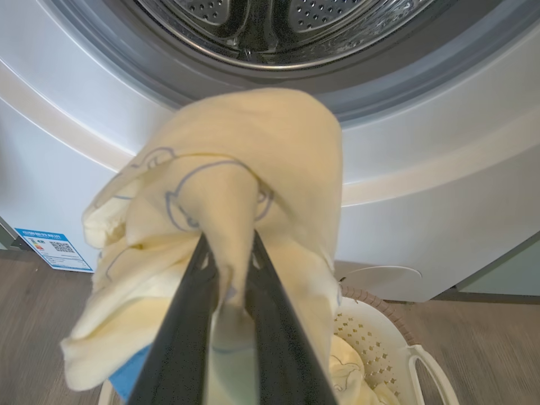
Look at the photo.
What distance separates the surface at x=460, y=86 from the surface at x=80, y=178? I need it in inches. Answer in JSON. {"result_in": 12.1}
Say which is more distant from the camera: the surface at x=489, y=49 or the pale yellow garment @ x=279, y=146. Answer in JSON. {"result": "surface at x=489, y=49"}
In this picture, how far from the camera is the surface at x=324, y=136? I need it in inches. Answer in JSON. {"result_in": 4.9}
